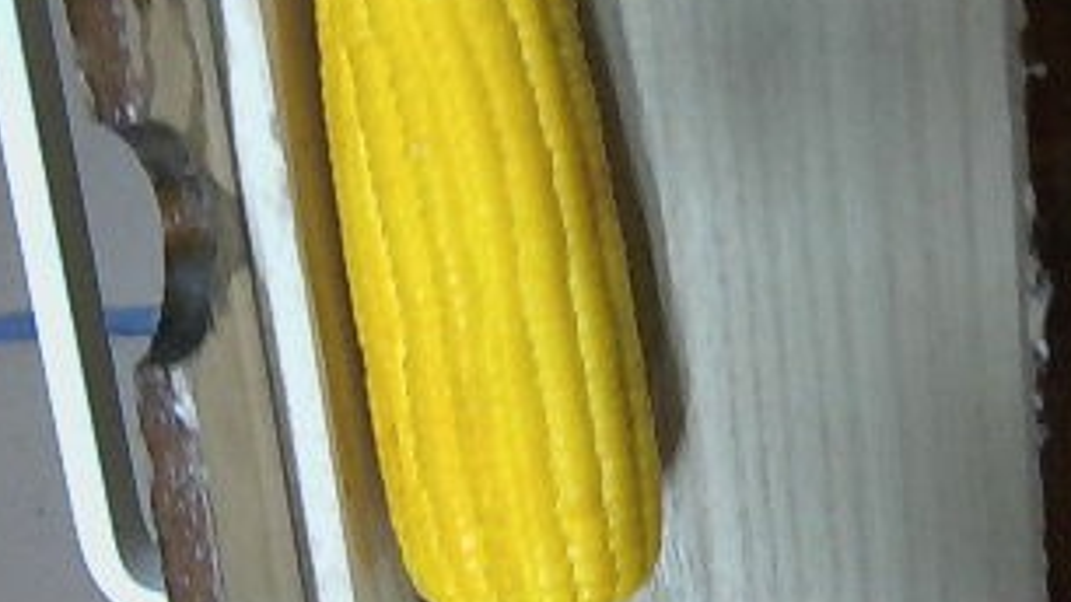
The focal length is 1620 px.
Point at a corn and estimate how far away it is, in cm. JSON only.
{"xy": [491, 285], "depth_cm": 28.0}
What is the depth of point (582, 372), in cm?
28.9
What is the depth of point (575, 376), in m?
0.287
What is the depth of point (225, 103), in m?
0.267
